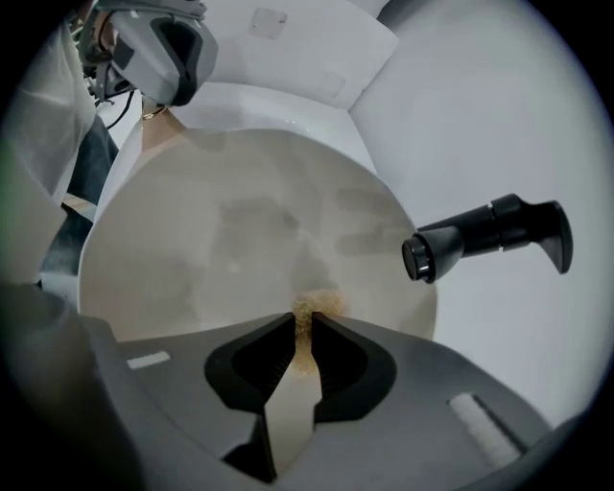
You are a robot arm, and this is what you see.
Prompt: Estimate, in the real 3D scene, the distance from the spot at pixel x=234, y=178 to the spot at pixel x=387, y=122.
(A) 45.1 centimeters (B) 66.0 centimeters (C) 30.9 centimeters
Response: (C) 30.9 centimeters

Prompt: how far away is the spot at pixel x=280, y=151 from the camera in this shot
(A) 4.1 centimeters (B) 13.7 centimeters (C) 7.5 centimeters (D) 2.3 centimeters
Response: (B) 13.7 centimeters

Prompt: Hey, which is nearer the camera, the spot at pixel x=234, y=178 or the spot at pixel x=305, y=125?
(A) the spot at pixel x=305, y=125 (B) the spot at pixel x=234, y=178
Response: (B) the spot at pixel x=234, y=178

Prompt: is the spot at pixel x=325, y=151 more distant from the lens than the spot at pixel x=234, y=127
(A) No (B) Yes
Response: (A) No

